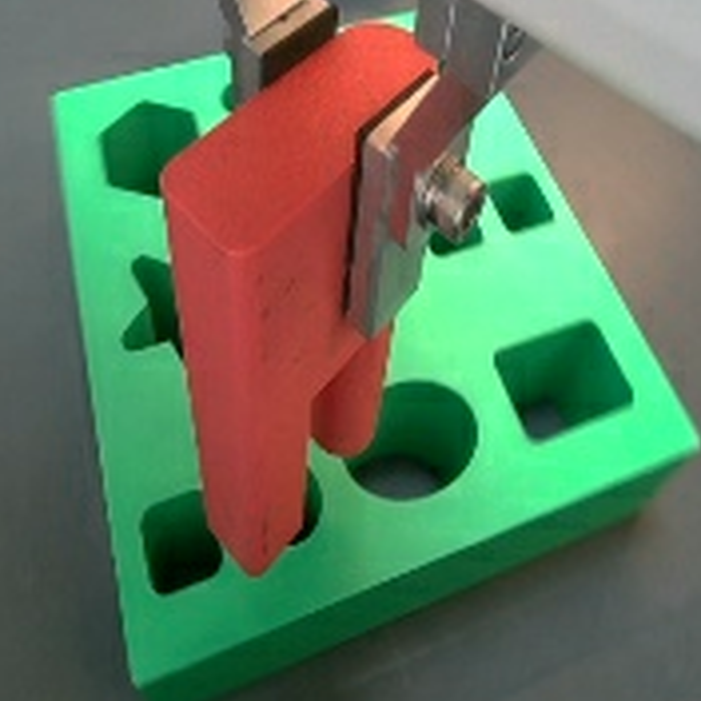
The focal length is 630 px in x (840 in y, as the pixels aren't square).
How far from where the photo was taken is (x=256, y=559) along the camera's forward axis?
18.0cm

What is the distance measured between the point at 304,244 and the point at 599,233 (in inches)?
11.99

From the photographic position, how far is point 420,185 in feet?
0.374

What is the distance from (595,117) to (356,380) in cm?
30.9

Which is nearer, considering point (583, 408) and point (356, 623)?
point (356, 623)

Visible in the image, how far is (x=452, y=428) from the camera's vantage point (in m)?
0.272

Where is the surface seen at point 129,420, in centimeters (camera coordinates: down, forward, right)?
(2.0, 23.5, -8.6)

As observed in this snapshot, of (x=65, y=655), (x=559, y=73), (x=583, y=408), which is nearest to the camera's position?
(x=65, y=655)

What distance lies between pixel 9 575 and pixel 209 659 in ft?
0.357

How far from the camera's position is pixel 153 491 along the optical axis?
8.81 inches

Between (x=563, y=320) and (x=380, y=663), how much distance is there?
0.135m

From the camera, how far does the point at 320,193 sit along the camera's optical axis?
115mm

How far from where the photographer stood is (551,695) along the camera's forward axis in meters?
0.260

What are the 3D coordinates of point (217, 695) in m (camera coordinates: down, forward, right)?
(0.101, 0.237, -0.052)

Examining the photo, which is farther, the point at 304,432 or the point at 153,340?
the point at 153,340

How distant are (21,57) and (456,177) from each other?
1.246ft

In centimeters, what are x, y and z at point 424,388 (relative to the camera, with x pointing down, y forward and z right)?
(1.2, 26.3, 3.0)

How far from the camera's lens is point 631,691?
0.266 m

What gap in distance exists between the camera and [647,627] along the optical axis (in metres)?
0.279

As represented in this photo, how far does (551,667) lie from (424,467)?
8.2 cm

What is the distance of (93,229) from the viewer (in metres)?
0.272

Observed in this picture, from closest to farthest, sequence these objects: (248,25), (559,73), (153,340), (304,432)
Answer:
(248,25) < (304,432) < (153,340) < (559,73)

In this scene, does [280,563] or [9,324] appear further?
[9,324]
